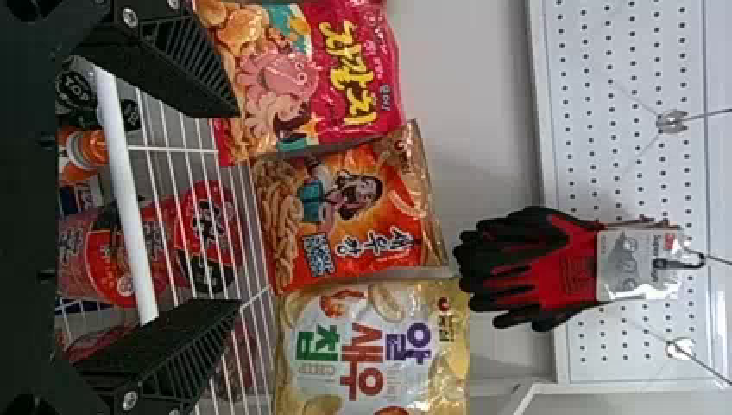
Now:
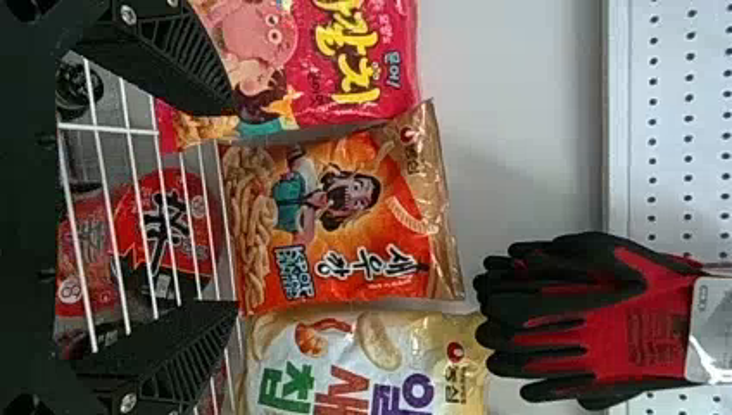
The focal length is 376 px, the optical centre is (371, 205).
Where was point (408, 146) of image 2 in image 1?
[401, 153]
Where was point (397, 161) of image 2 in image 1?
[394, 165]
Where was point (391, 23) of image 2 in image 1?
[381, 63]
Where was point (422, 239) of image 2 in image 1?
[415, 221]
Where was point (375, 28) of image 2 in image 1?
[371, 68]
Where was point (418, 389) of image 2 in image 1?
[419, 334]
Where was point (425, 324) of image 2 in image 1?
[419, 287]
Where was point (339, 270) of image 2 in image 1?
[353, 250]
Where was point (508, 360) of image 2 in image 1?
[483, 298]
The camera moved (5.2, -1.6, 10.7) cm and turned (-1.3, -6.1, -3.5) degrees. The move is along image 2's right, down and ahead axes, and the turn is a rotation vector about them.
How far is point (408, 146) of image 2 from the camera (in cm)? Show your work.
Match in image 1: (401, 153)
Lens distortion: small
Corrected for the turn = (401, 153) rotated by (1.3, 6.1, 3.5) degrees = (445, 147)
Parallax in x = 445 − 408 = 37 px
Pixels from centre = 445 − 371 = 74 px
Depth = (focal length × move right − pixels from centre × move ahead) / parallax = (376 × 5.2 − 74 × 10.7) / 37 = (1955.2 − 791.8) / 37 = 1163.4 / 37 = 31.4 cm
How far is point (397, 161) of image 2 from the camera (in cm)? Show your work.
Match in image 1: (394, 165)
Lens distortion: small
Corrected for the turn = (394, 165) rotated by (1.3, 6.1, 3.5) degrees = (437, 159)
Parallax in x = 437 − 397 = 40 px
Pixels from centre = 437 − 371 = 66 px
Depth = (focal length × move right − pixels from centre × move ahead) / parallax = (376 × 5.2 − 66 × 10.7) / 40 = (1955.2 − 706.2) / 40 = 1249 / 40 = 31.2 cm
